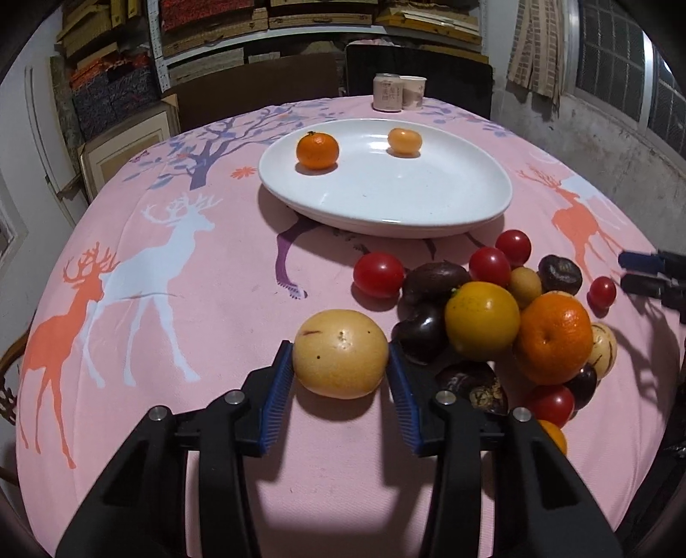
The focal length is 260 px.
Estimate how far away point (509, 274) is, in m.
0.15
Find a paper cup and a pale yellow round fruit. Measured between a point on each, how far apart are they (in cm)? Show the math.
Paper cup: at (413, 93), depth ≈ 47.5 cm
Pale yellow round fruit: at (341, 353), depth ≈ 10.5 cm
Gap in the image plane ≈ 49.4 cm
Depth gap = 47.5 − 10.5 = 37.0 cm
Total distance = √(gap in the image plane² + depth gap²) = √(49.4² + 37.0²) = 61.7 cm
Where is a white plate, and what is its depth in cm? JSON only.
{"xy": [429, 206], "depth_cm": 22.2}
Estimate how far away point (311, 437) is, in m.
0.11
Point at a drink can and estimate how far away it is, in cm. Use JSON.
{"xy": [388, 93], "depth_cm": 45.7}
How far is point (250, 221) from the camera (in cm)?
22.4
